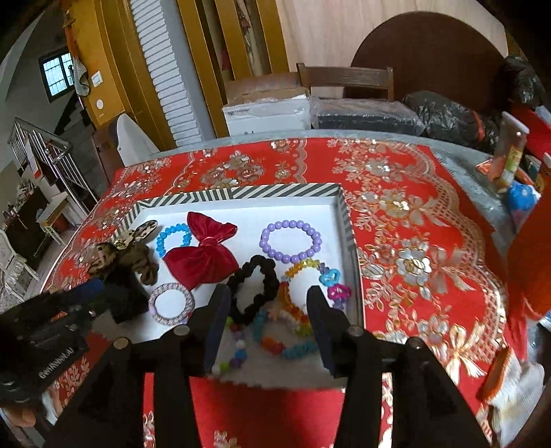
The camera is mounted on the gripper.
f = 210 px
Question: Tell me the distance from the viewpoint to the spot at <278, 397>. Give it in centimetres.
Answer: 13.8 cm

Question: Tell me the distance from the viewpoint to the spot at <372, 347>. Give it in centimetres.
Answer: 6.6 cm

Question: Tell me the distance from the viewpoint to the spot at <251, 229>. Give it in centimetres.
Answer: 27.0 cm

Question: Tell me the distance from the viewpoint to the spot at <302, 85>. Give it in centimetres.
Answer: 65.0 cm

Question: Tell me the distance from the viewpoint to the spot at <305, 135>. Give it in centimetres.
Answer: 46.1 cm

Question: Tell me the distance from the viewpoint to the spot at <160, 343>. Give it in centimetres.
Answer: 6.6 cm

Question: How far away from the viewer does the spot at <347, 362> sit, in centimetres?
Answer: 6.4 cm

